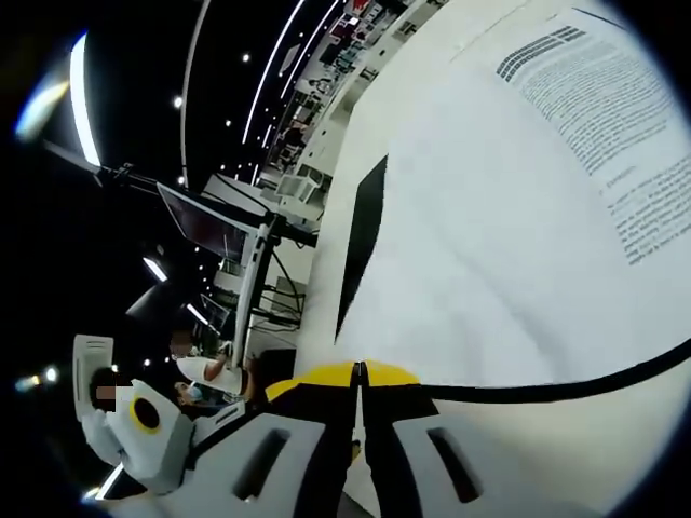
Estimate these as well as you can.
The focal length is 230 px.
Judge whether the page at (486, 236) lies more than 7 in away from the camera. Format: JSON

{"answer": false}

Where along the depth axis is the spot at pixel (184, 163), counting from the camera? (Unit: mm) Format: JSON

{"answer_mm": 2650}

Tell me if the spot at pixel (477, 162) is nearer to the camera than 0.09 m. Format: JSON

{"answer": false}

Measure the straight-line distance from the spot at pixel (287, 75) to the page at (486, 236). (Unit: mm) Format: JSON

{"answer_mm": 6551}

